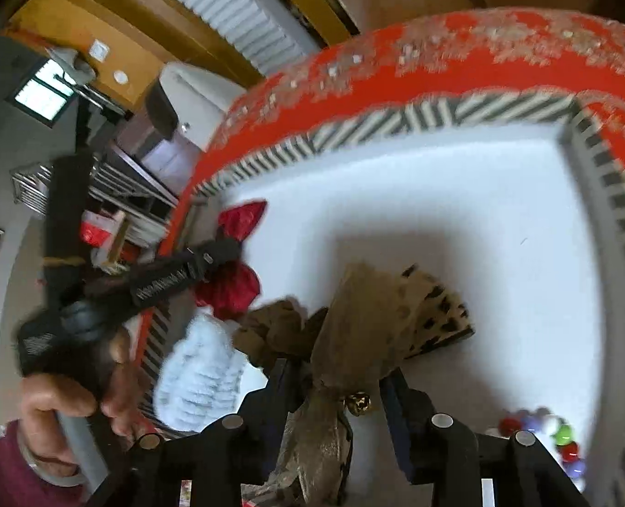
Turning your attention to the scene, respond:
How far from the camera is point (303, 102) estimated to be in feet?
1.01

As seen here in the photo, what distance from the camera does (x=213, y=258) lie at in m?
0.20

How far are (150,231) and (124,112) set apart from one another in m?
1.70

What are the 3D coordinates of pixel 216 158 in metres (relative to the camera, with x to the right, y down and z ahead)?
(-0.141, -0.144, 0.385)

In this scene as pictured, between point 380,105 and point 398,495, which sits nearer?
point 398,495

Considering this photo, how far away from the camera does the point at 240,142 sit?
359 millimetres

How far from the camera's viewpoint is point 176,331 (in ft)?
0.78

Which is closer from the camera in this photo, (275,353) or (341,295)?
(341,295)

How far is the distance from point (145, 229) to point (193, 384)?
256.8 centimetres

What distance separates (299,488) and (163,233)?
254.7cm

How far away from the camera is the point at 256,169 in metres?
0.23

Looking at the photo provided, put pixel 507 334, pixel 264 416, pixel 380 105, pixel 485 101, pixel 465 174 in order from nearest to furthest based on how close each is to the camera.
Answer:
pixel 264 416
pixel 507 334
pixel 485 101
pixel 465 174
pixel 380 105

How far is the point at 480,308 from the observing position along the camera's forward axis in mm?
113

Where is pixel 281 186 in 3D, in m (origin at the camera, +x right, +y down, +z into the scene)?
(-0.026, -0.058, 0.238)

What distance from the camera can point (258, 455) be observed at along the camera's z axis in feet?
0.21

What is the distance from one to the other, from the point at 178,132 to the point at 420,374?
88.0 cm

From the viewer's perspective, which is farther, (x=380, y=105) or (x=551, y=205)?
(x=380, y=105)

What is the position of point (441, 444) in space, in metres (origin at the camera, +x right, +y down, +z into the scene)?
(0.036, 0.052, 0.060)

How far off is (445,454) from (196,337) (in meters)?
0.15

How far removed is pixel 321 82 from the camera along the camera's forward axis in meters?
0.31

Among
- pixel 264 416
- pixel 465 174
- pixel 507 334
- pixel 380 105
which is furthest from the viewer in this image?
pixel 380 105

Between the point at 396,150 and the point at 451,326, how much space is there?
121 mm

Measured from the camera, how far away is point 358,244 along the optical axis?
16.8 centimetres
